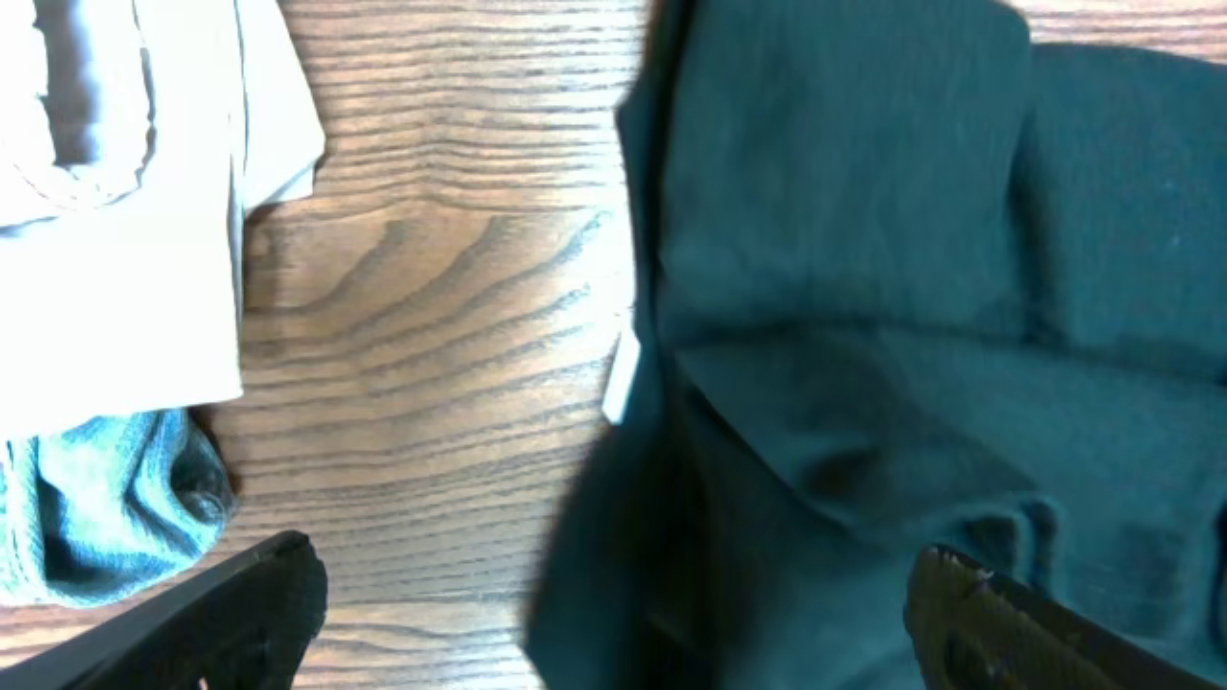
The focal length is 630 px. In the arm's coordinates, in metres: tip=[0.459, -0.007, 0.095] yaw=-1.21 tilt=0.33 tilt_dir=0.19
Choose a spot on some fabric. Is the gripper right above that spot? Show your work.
Fabric: pixel (117, 499)
Where the gripper would land: (593, 411)
Error right in the picture ≈ -0.121 m
Error up in the picture ≈ -0.014 m
Picture right, in the arm's axes = (cos(yaw), sin(yaw)) = (cos(-1.21), sin(-1.21)) = (0.353, -0.936)
Picture up, in the arm's axes = (-sin(yaw), cos(yaw)) = (0.936, 0.353)
Move = error right × picture right + error up × picture up = -0.121 × (0.353, -0.936) + (-0.014) × (0.936, 0.353) = (-0.056, 0.108) m
New position = tip + move = (0.459, -0.007) + (-0.056, 0.108) = (0.403, 0.101) m
Length of the move = √((-0.056)² + 0.108²) = 0.122 m
Lined up (within 0.02 m)? 0.122 ≥ 0.02, so no
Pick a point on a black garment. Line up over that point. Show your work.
Black garment: pixel (930, 188)
Where the gripper would land: (593, 411)
Error right in the picture ≈ 0.102 m
Error up in the picture ≈ 0.070 m
Picture right, in the arm's axes = (cos(yaw), sin(yaw)) = (cos(-1.21), sin(-1.21)) = (0.353, -0.936)
Picture up, in the arm's axes = (-sin(yaw), cos(yaw)) = (0.936, 0.353)
Move = error right × picture right + error up × picture up = 0.102 × (0.353, -0.936) + 0.070 × (0.936, 0.353) = (0.102, -0.071) m
New position = tip + move = (0.459, -0.007) + (0.102, -0.071) = (0.561, -0.078) m
Length of the move = √(0.102² + (-0.071)²) = 0.124 m
Lined up to begin with (within 0.02 m)? 0.124 ≥ 0.02, so no
